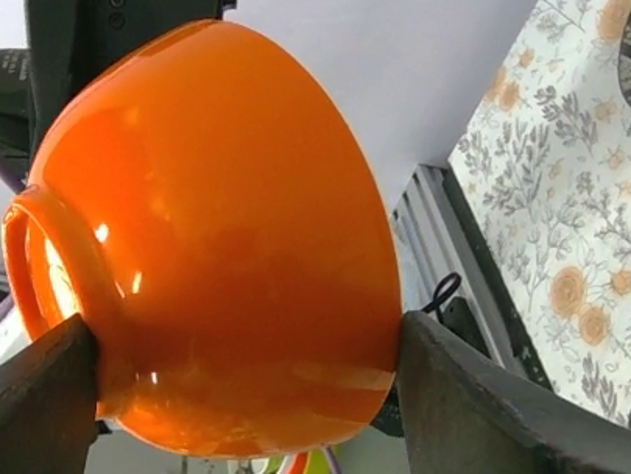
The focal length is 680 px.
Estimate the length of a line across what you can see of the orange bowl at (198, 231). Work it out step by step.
Physical size ≈ 9.7 cm
Edges: (109, 70), (299, 451)
Size in the image = √((299 - 109)² + (451 - 70)²) = 426 px
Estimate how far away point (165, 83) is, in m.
0.14
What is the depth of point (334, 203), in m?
0.13
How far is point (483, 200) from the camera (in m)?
0.67
